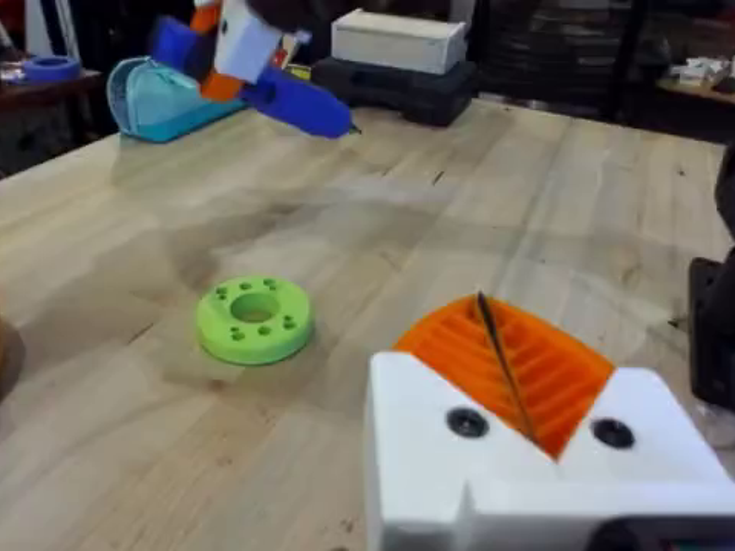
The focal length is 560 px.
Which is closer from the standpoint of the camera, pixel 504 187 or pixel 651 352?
pixel 651 352

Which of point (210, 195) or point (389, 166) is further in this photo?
point (389, 166)

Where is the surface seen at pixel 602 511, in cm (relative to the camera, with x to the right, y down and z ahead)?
(3.6, 3.6, 8.6)

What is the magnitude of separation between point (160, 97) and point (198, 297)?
370 mm

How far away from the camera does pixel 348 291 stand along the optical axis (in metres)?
0.480

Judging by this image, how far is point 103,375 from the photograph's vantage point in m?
0.380

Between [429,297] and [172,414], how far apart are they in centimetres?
22.9

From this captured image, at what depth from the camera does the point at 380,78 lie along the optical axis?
0.853 meters

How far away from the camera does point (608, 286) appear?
51.1 centimetres

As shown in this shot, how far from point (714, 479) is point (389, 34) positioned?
836mm

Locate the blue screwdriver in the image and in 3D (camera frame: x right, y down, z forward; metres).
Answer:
[296,98], at (-0.062, -0.154, 0.484)

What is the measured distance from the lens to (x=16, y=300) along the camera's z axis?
1.437ft

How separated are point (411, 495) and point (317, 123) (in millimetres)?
449

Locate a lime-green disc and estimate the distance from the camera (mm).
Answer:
[253,320], 429 mm

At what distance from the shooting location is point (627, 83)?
1.742m

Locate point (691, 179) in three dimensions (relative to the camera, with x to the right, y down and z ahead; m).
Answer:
(0.405, -0.120, 0.718)

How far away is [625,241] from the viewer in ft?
1.906

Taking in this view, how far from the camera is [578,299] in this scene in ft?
1.614

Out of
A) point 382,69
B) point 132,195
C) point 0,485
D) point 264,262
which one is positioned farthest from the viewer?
point 382,69
